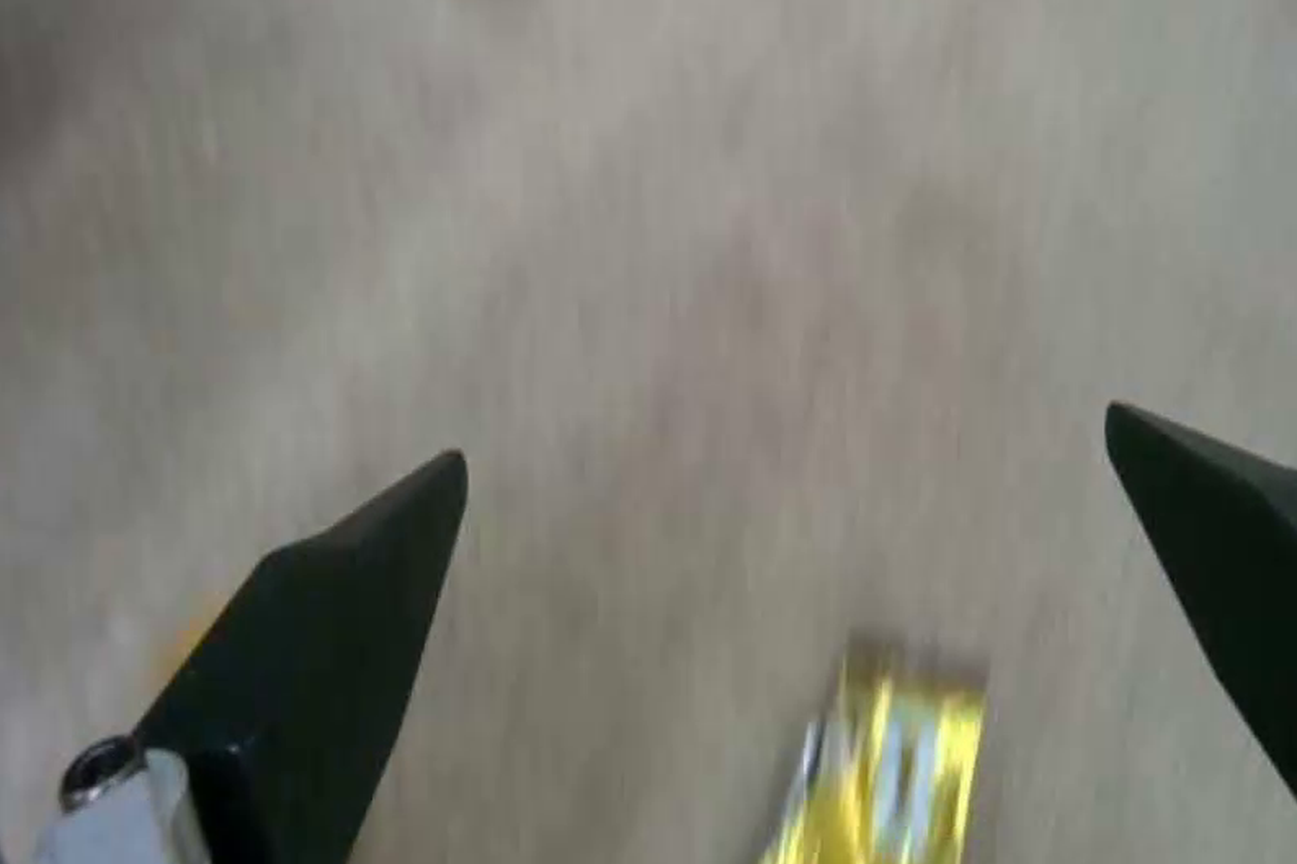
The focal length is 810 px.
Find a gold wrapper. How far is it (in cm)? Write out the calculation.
Location: (879, 796)
Endpoints: (786, 794), (967, 823)
Span in pixels = sqrt((967 - 786)**2 + (823 - 794)**2) = 183 px
Physical span ~ 6.4 cm
Depth = focal length * physical span / span in pixels = 810 * 6.4 / 183 = 28.3 cm
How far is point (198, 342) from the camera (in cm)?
33.2
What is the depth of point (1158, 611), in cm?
34.8
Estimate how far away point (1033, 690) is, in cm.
32.5
